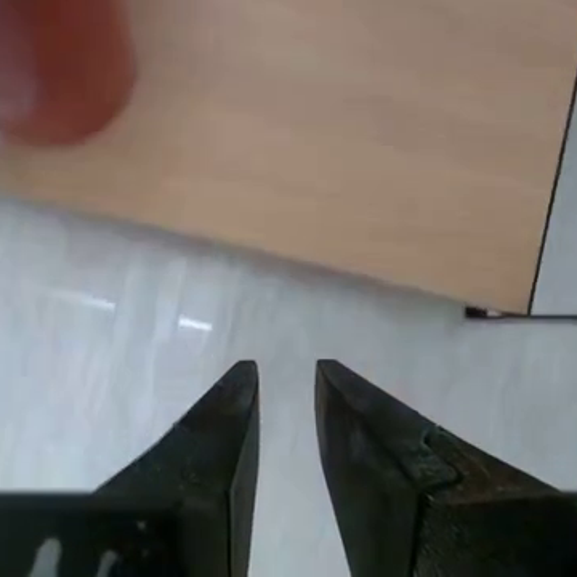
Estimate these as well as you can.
In this image, the tray near <369, 145> sits on the gripper's right.
Viewed through the wrist-mounted camera, the tray near <369, 145> is displaced vertically from the gripper's boresight by 4 cm up.
Measured along the approach axis, the fingertips are short of the tray near <369, 145> by 15 cm.
